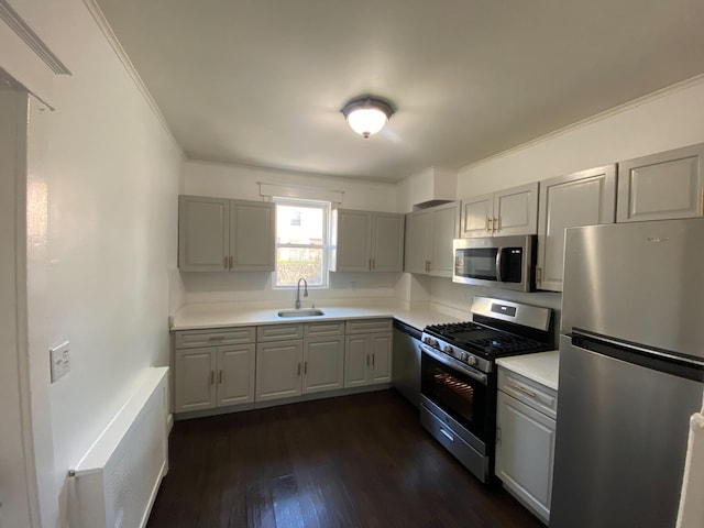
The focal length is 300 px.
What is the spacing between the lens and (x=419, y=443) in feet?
8.00

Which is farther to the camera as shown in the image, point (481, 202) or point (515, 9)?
point (481, 202)

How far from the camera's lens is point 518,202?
2240 mm

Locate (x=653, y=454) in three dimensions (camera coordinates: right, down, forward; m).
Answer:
(1.20, 0.76, 1.18)

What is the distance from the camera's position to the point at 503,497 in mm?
1930

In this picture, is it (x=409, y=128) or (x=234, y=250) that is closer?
(x=409, y=128)

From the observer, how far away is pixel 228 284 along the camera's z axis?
3336mm

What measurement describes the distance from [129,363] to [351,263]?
7.70ft

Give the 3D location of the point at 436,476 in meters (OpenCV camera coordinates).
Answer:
(0.59, 1.50, 2.09)

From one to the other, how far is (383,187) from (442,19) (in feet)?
9.11

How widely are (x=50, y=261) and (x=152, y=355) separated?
1312 mm

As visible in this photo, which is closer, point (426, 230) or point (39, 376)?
point (39, 376)

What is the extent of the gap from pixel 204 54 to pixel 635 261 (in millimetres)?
2197

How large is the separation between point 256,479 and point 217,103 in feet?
8.34

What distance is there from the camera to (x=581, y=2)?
114 centimetres

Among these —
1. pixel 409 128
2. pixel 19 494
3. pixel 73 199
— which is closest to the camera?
pixel 19 494

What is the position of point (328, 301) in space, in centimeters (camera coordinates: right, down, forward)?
(-30, 48, 376)

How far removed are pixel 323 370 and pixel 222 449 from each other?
3.62 ft

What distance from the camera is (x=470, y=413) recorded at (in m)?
2.13

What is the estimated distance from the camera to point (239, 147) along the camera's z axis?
2.78m

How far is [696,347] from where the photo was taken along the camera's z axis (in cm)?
107

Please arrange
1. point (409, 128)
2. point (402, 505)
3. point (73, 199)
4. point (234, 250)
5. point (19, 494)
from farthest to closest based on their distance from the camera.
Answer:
1. point (234, 250)
2. point (409, 128)
3. point (402, 505)
4. point (73, 199)
5. point (19, 494)

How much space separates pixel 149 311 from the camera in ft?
6.54
